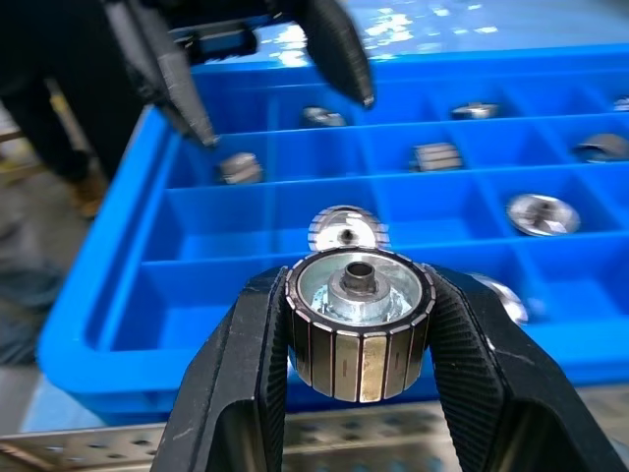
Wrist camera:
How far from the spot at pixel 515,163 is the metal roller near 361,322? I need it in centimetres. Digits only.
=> 21.0
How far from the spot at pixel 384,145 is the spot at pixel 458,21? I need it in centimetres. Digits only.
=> 34.3
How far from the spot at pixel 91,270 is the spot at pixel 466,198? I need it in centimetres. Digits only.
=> 17.5
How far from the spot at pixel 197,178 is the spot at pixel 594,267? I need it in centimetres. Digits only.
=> 20.4
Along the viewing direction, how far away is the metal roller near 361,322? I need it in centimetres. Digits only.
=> 7.6
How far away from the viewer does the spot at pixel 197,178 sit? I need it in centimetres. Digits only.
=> 22.1
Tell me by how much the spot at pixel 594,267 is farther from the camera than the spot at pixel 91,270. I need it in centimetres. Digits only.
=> 3.4
